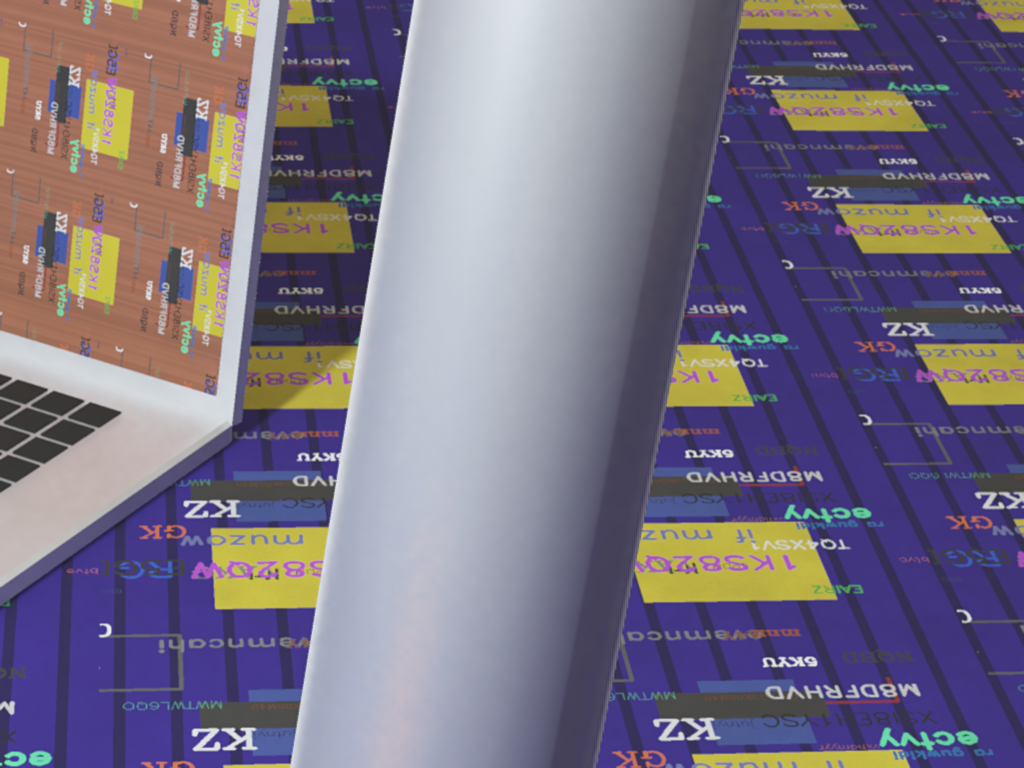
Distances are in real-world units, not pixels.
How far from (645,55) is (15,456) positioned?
0.639m

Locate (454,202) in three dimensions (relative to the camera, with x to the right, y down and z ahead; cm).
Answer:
(-1.2, -3.7, 57.1)

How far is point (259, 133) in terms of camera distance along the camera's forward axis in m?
1.151

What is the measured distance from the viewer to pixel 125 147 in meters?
1.182

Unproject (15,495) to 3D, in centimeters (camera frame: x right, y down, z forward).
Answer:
(-19.8, 4.4, 112.0)

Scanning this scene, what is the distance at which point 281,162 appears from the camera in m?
1.477

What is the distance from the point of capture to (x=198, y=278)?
3.869 feet

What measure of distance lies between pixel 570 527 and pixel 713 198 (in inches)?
35.10

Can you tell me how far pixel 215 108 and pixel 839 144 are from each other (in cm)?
49.2

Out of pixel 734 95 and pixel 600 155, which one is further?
pixel 734 95

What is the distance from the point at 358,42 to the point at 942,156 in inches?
13.85

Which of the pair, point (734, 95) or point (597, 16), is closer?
point (597, 16)

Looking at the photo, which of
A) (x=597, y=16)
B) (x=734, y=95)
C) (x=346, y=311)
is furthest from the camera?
(x=734, y=95)

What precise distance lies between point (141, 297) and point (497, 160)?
25.52 inches

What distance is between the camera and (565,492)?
0.585 m

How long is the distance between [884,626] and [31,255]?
15.86 inches

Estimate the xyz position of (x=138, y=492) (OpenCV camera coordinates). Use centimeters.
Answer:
(-15.1, 4.4, 113.4)

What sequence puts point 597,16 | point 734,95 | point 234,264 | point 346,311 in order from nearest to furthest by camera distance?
1. point 597,16
2. point 234,264
3. point 346,311
4. point 734,95

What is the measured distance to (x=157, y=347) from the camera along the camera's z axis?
1197 millimetres

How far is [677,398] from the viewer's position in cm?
125.7

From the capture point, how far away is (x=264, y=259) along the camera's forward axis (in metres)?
1.366

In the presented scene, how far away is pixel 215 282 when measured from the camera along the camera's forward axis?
3.858 ft

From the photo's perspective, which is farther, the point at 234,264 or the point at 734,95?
the point at 734,95
